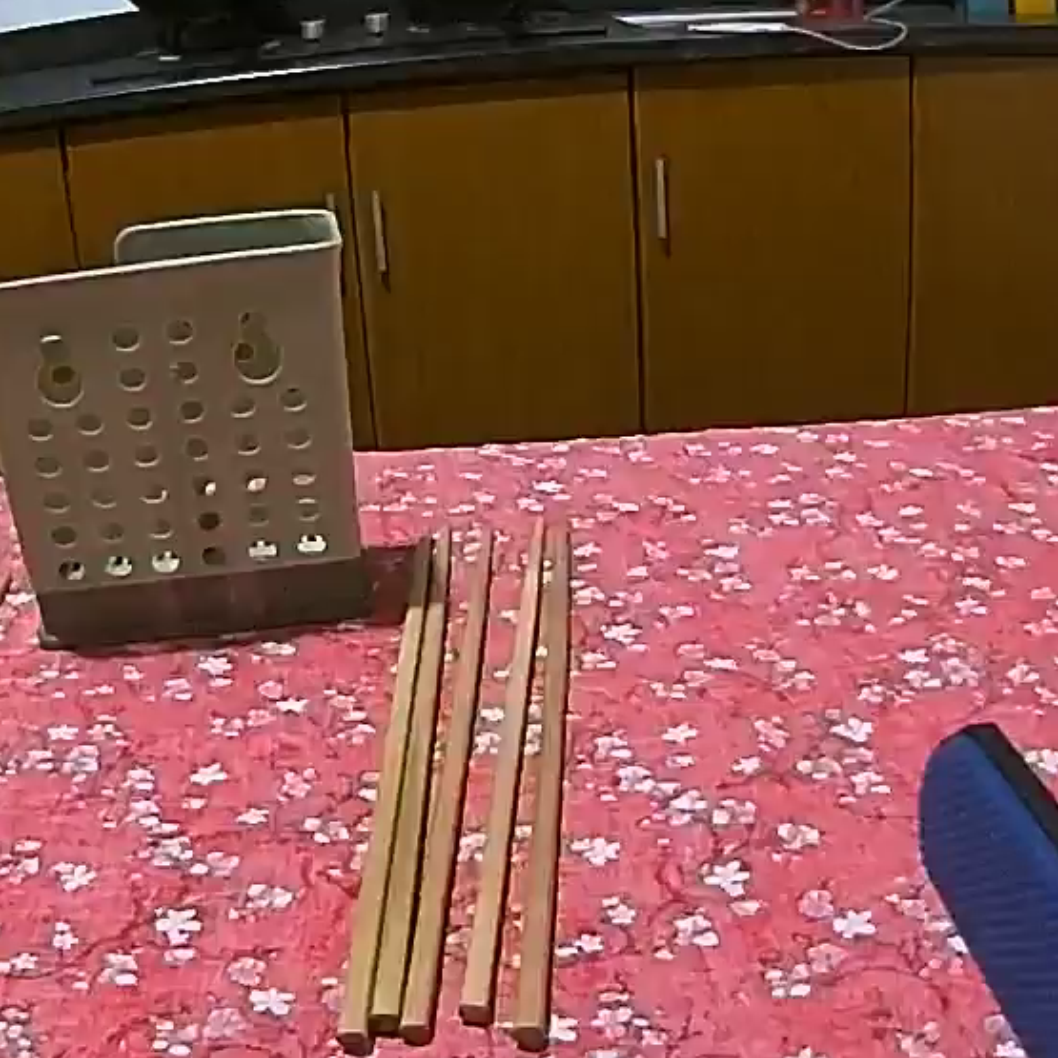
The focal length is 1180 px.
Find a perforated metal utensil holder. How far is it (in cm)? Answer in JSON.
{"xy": [166, 403], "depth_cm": 40.1}
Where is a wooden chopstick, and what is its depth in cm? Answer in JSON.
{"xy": [527, 618], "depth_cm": 41.8}
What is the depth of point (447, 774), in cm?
33.6
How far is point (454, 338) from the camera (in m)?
1.61
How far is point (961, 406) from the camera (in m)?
1.70
